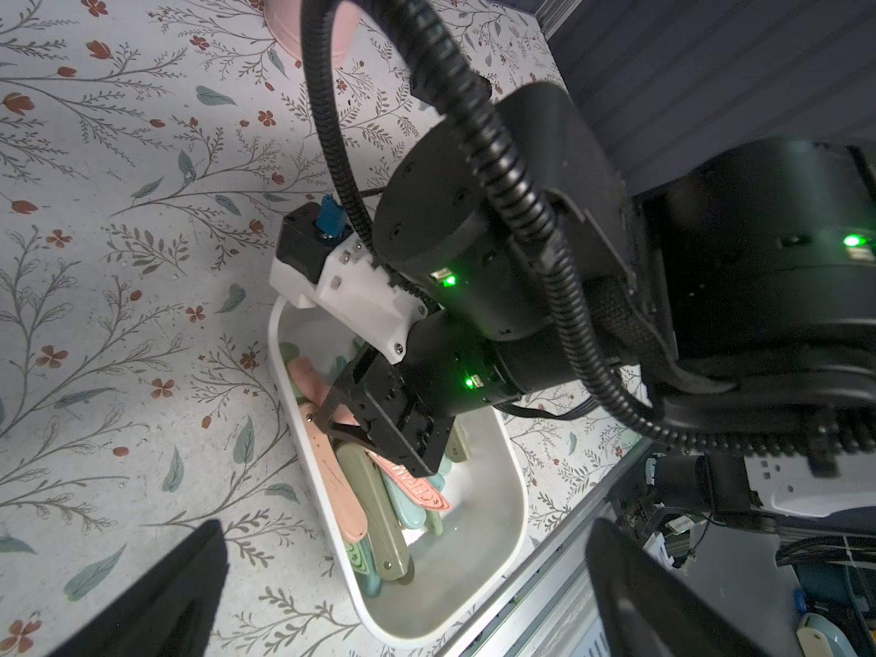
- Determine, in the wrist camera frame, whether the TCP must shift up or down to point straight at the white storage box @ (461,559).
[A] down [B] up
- [A]
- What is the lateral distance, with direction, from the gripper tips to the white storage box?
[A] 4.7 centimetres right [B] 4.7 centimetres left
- [A]
